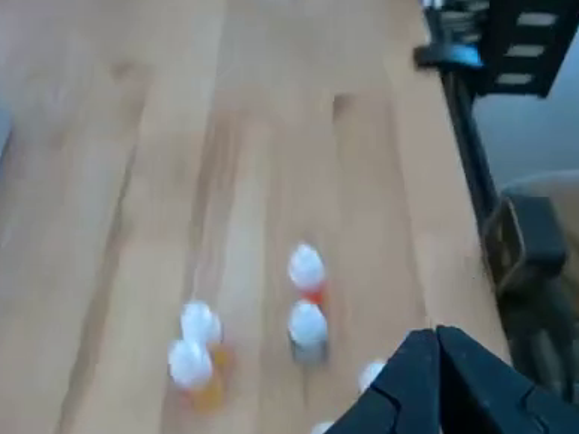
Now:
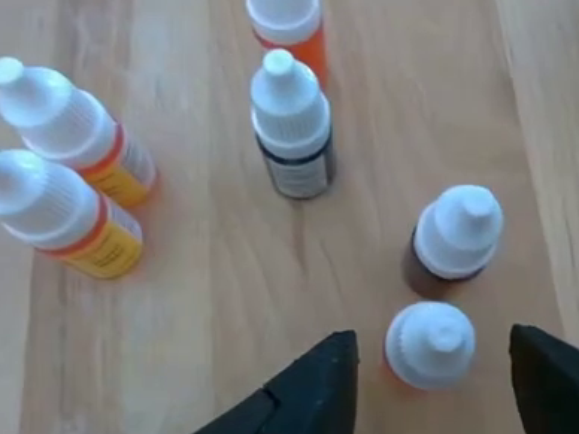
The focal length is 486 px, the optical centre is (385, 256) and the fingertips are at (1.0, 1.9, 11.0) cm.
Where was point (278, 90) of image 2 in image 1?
[303, 319]
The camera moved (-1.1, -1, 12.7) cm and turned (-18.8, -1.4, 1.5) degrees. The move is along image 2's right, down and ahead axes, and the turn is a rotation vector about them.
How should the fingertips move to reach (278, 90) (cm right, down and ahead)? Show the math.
Match in image 1: (303, 319)
Lens distortion: small
Corrected for the turn = (303, 319) rotated by (18.8, 1.4, -1.5) degrees = (314, 160)
Disparity in y = 160 - 90 = 70 px
Pixels from centre = 160 - 256 = -96 px
Depth = (focal length · move down - pixels from centre · move ahead) / disparity = (486 · (-1) - (-96) · 12.7) / 70 = (-486 - (-1219.2)) / 70 = 733.2 / 70 = 10.5 cm
Right of the camera = (x - centre x) · depth / focal length = (278 - 385) · 10.5 / 486 = -2.3 cm
Down from the camera = (y - centre y) · depth / focal length = (90 - 256) · 10.5 / 486 = -3.6 cm
From the fingertips = (right, down, depth) - fingertips = (-2.3, -3.6, 10.5) - (1.0, 1.9, 11.0) = (-3.3, -5.5, -0.5) cm
Between the fingers? no
